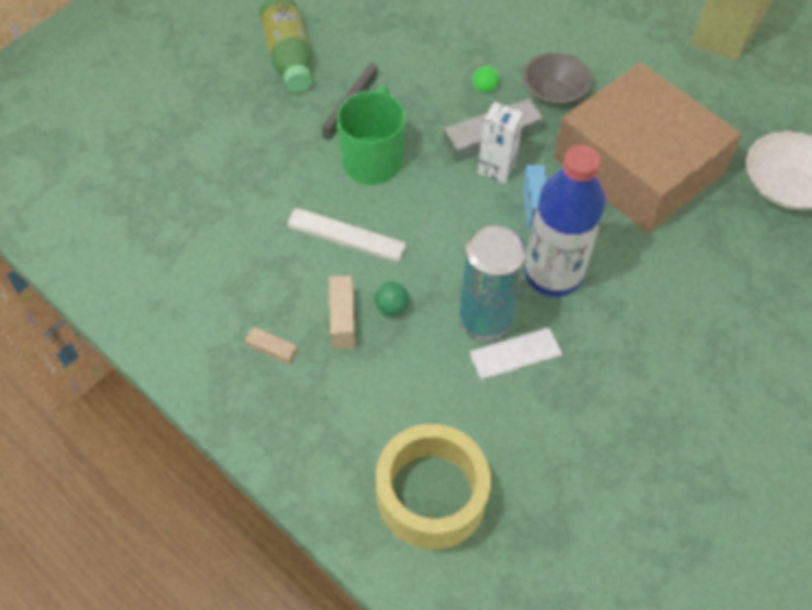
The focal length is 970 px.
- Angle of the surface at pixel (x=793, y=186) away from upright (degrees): 90
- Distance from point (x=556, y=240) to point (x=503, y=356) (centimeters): 12.8
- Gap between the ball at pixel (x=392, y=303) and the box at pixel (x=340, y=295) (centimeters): 2.2
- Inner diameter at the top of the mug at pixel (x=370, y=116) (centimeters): 7.0
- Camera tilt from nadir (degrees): 30
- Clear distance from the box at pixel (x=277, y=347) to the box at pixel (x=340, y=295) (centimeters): 3.6
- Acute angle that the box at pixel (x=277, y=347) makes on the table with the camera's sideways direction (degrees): 25
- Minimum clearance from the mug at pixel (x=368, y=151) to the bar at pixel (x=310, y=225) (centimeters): 6.2
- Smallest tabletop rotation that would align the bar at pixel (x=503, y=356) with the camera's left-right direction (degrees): 19
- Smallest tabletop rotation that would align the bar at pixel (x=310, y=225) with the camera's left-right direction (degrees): 21
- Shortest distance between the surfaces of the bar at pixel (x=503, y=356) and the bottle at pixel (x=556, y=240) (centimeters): 4.0
